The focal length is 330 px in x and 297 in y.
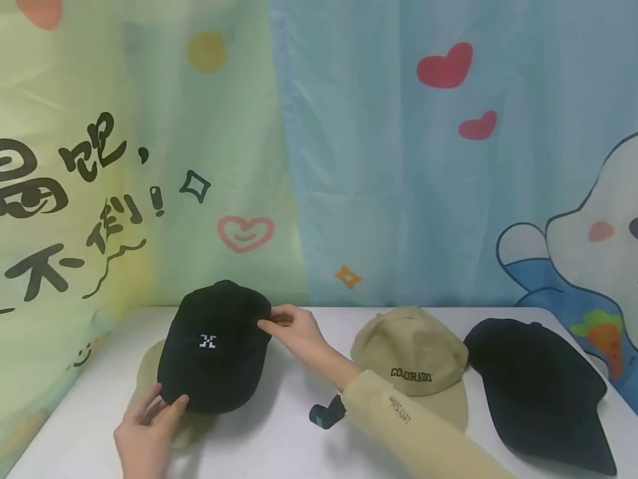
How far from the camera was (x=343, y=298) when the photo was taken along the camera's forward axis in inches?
30.82

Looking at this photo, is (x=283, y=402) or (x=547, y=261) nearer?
(x=283, y=402)

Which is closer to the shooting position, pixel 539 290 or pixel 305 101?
pixel 305 101

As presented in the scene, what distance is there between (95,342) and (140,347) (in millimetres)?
95

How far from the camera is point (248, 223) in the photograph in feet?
2.23

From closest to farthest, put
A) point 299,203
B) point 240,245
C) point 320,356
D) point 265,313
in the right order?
point 320,356 → point 265,313 → point 299,203 → point 240,245

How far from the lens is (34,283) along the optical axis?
1.587ft

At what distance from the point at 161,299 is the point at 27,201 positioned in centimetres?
40.6

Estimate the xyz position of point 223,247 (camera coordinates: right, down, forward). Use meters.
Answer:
(-0.220, 0.020, 0.735)

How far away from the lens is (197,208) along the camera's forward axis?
26.76 inches

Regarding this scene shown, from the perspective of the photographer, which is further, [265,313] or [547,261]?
[547,261]

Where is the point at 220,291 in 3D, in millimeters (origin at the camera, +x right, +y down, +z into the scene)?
(-176, 103, 569)

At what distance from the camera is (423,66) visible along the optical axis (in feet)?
1.67

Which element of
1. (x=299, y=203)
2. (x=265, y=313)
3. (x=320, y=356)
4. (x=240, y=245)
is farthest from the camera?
(x=240, y=245)

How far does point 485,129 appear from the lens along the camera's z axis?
0.56m

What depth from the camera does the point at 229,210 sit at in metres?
0.68

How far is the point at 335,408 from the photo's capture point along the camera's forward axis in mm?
451

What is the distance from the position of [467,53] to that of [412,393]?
1.960ft

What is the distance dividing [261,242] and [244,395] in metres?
0.34

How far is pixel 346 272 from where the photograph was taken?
0.73m

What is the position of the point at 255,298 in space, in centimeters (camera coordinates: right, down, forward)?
(-11.1, 11.4, 55.9)

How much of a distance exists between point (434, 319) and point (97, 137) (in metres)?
0.67

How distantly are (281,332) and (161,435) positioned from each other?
0.22m
